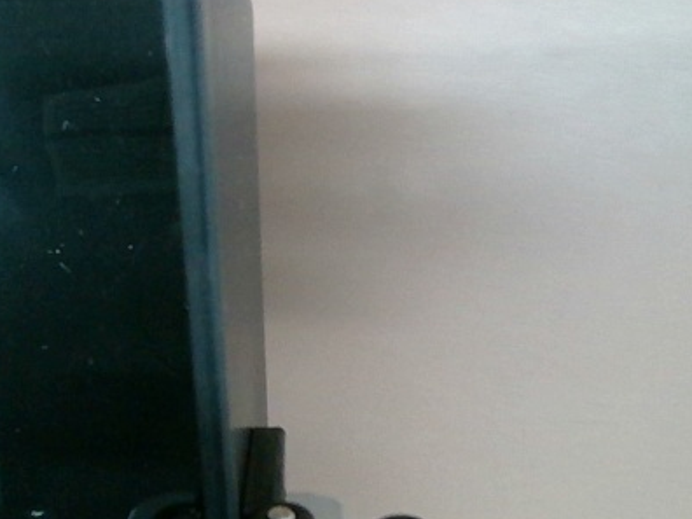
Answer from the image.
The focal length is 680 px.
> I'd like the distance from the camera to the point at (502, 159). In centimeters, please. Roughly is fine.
About 34 centimeters
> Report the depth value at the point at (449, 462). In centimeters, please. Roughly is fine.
About 39 centimeters
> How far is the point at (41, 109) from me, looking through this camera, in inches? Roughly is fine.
About 7 inches
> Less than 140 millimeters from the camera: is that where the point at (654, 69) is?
No
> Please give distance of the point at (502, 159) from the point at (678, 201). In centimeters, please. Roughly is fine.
About 9 centimeters
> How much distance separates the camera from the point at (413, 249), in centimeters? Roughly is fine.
About 36 centimeters
